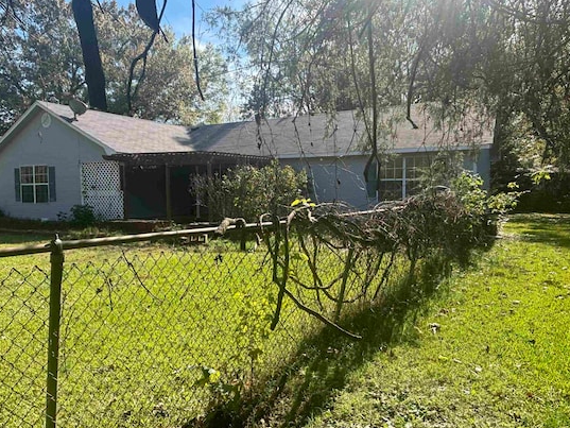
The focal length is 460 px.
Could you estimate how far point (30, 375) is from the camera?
388cm

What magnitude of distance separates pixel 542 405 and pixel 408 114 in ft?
7.47

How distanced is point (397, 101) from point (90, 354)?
12.1 feet

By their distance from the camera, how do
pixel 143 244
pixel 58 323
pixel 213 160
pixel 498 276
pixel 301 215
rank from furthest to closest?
pixel 213 160, pixel 143 244, pixel 498 276, pixel 301 215, pixel 58 323

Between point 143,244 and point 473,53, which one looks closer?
point 473,53

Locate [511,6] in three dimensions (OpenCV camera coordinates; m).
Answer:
(1.60, -1.46, 3.35)

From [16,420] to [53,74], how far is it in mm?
24524

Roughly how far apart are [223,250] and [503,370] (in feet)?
22.6

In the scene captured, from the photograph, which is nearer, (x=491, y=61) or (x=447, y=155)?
(x=491, y=61)

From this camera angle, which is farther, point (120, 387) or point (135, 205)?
point (135, 205)

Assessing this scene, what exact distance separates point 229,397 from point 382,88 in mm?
2854

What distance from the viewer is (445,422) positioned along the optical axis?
3.15 m

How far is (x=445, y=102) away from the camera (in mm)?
4200

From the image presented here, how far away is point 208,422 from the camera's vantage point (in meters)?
3.01

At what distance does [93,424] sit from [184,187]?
1634cm

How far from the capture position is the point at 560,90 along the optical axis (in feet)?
13.7

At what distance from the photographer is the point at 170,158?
15.0 metres

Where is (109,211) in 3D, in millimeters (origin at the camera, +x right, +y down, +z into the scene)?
(-6278, -76, 16426)

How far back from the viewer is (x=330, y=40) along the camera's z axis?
3459mm

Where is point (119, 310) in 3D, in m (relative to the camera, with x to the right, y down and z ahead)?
(-2.07, 1.21, 5.74)

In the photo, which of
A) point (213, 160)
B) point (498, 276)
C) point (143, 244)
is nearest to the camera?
point (498, 276)

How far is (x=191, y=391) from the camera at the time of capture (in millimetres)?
3448

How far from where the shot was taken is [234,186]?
1291 centimetres
